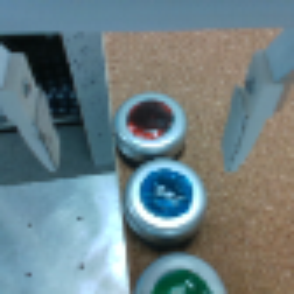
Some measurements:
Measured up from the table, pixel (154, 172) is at 1.7 inches.
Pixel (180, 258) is 1.4 inches above the table.
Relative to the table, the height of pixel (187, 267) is 1.4 inches.
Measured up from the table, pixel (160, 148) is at 1.3 inches.
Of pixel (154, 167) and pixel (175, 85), pixel (175, 85) is lower.
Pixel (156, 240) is 1.0 inches above the table.
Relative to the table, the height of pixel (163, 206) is 1.7 inches.
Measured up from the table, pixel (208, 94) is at 0.0 inches.
